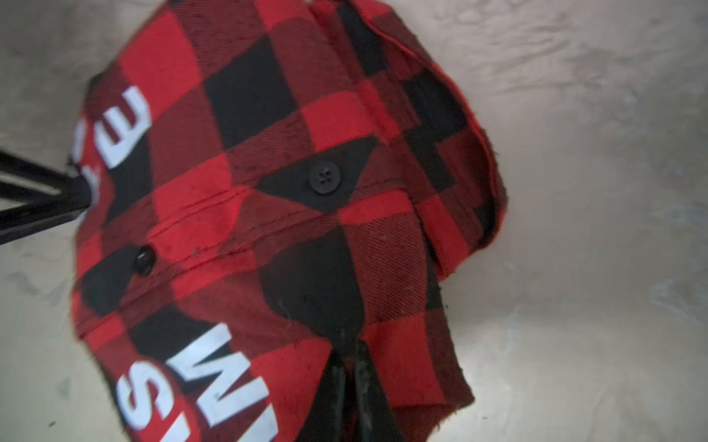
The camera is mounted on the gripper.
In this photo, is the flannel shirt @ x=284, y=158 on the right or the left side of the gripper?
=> Left
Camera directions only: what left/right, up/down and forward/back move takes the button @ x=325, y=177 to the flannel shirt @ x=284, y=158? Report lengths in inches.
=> 0.8 inches left, then 0.4 inches up, then 0.3 inches forward
